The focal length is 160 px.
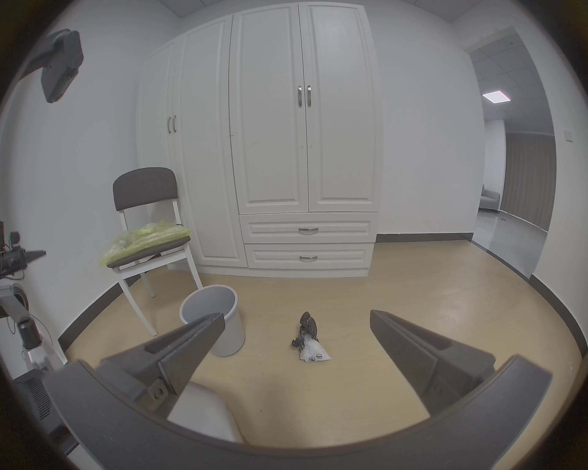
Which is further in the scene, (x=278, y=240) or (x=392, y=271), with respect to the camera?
(x=392, y=271)

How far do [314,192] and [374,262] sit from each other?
2.504 feet

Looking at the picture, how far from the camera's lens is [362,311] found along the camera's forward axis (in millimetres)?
739

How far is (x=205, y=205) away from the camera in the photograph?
0.884m

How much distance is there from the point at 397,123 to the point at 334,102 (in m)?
0.883

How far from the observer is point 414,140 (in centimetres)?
108.3

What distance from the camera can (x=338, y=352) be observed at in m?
0.546

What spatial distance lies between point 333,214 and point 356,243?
0.232 meters

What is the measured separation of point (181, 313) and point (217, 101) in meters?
1.016

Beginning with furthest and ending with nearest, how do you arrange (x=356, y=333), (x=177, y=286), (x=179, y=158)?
(x=177, y=286)
(x=179, y=158)
(x=356, y=333)

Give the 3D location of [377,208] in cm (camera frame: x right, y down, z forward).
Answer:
(46.1, -14.9, 80.7)

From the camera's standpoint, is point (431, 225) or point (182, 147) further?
point (431, 225)

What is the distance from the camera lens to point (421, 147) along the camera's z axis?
109.6cm

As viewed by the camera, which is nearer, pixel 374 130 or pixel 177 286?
pixel 374 130

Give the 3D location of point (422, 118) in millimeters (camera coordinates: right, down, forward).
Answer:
(1172, -1060, 991)

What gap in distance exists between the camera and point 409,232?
1.413m

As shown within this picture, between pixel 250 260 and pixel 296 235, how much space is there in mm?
354

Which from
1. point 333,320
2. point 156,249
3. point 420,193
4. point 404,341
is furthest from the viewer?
point 420,193

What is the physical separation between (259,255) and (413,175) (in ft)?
4.929

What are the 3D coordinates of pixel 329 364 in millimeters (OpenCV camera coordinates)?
(139, 495, 499)

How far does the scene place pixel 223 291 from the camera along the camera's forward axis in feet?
2.031

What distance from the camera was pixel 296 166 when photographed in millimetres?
769

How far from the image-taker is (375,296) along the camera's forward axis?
82.0 centimetres
